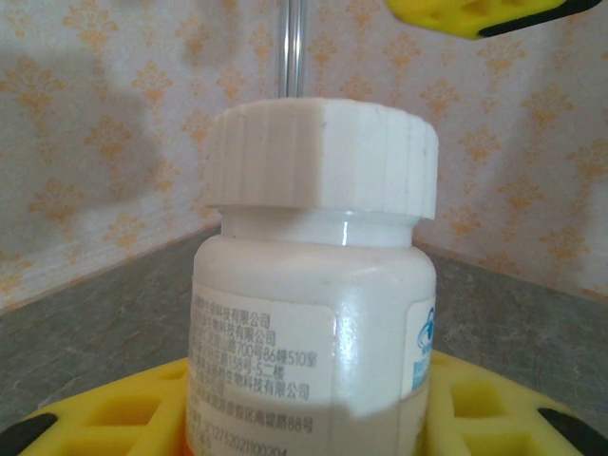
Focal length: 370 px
lens-to-point (410, 33) distance	0.56 m
distance from camera to point (389, 39)	0.58 m
point (432, 123) z-depth	0.58 m
point (136, 64) to point (410, 33) dist	0.39 m
point (209, 338) vs point (219, 27) nearer	Point (209, 338)
point (78, 222) camera distance	0.45 m
sensor-to-point (136, 64) distance	0.46 m
